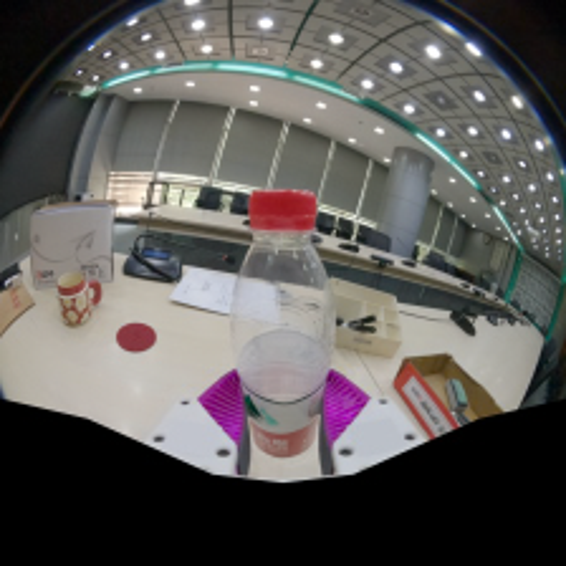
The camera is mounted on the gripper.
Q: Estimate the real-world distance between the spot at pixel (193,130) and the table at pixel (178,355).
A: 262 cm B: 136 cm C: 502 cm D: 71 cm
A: C: 502 cm
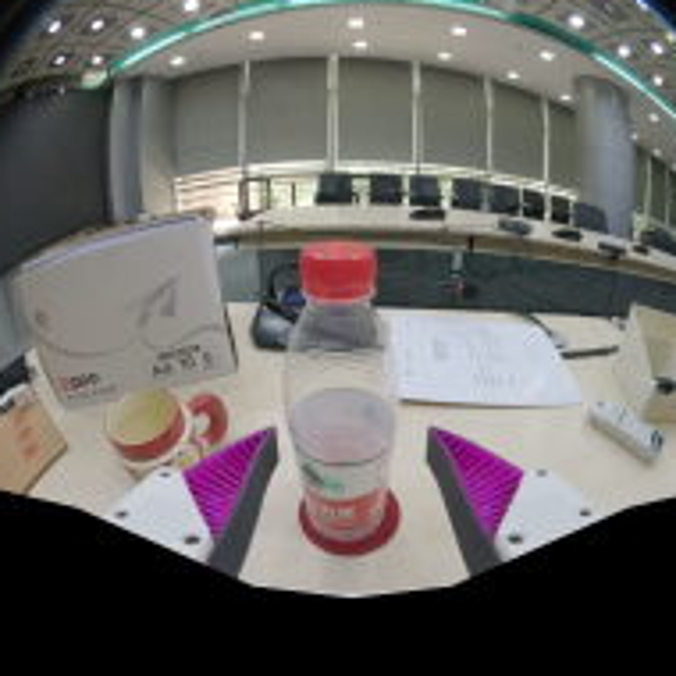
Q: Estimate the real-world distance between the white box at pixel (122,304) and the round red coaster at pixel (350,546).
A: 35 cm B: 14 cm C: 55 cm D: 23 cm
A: A: 35 cm
